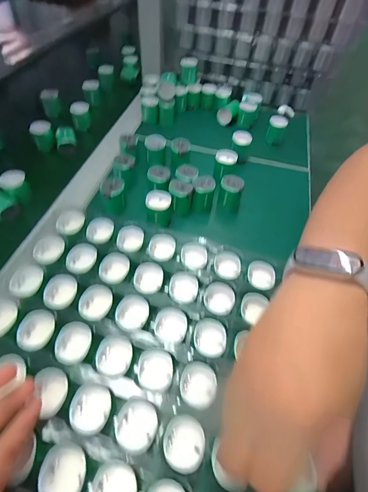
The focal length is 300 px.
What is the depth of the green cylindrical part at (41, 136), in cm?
46.9
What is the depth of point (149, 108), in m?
0.519
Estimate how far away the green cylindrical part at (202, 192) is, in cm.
39.7
